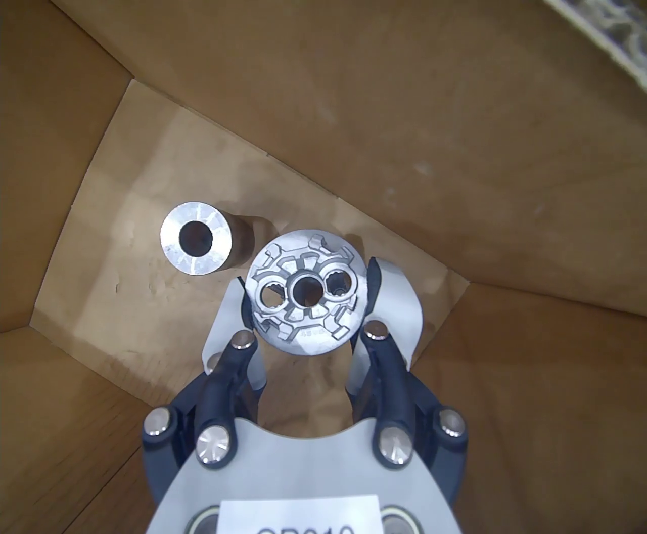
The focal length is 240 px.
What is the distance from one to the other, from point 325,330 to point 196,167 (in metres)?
0.149

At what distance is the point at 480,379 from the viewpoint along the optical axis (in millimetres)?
125

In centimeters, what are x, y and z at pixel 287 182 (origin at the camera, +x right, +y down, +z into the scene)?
(-2.0, -5.8, 17.3)

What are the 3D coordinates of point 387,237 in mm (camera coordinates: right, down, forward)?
(52, -19, 176)

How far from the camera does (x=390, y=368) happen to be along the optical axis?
0.076m

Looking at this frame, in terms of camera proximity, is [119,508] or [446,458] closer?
[446,458]

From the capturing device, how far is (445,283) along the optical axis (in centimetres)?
17.9

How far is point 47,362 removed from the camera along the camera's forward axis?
0.176 m

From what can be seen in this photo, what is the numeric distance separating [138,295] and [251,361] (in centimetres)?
15.1

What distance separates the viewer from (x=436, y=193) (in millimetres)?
89

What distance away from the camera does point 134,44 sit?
0.108 metres

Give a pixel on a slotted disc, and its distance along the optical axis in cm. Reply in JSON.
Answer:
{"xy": [282, 253], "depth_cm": 11.1}

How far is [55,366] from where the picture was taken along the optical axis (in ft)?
0.586

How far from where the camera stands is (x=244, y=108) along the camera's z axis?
0.115m

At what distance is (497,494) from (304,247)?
0.126 metres

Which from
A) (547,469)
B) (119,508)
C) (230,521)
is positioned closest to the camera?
(230,521)

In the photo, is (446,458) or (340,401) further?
(340,401)

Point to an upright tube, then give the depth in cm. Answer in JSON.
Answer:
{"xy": [197, 246], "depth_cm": 13.7}

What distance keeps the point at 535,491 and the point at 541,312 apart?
74mm
